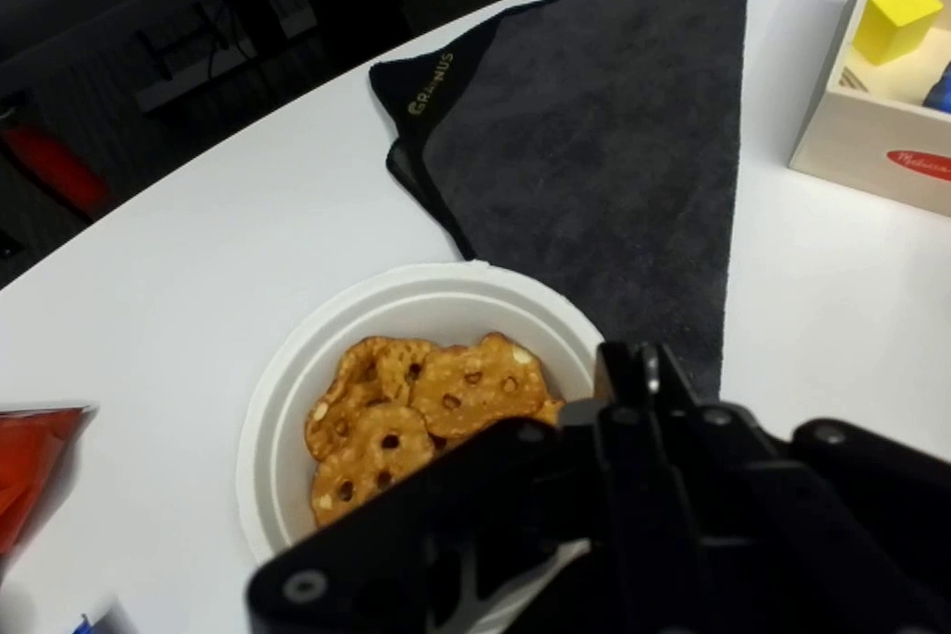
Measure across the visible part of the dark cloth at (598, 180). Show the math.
Real span ≈ 18.7 cm
Opposite edges: (391, 170), (735, 187)
Apparent span = √((735 - 391)² + (187 - 170)²) = 344 px
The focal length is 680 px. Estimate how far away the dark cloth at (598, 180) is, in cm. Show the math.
Distance from the camera = focal length · real span / apparent span = 680 · 18.7 / 344 = 37.0 cm
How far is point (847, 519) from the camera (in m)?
0.09
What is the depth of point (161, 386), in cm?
34.4
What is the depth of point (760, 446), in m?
0.12
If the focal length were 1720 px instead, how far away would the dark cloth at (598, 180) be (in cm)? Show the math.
Distance from the camera = focal length · real span / apparent span = 1720 · 18.7 / 344 = 93.5 cm
